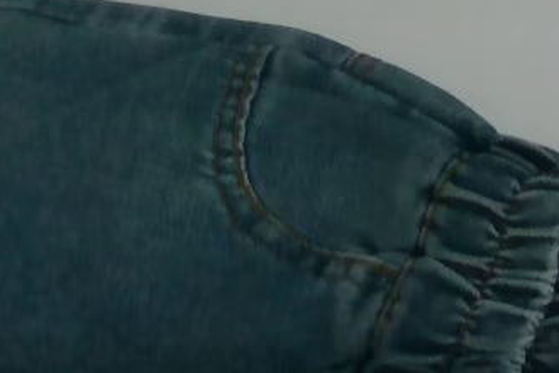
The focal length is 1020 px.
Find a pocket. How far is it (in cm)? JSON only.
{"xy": [331, 165], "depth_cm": 32.7}
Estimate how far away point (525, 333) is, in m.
0.27
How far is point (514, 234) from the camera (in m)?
0.29
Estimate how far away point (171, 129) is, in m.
0.35
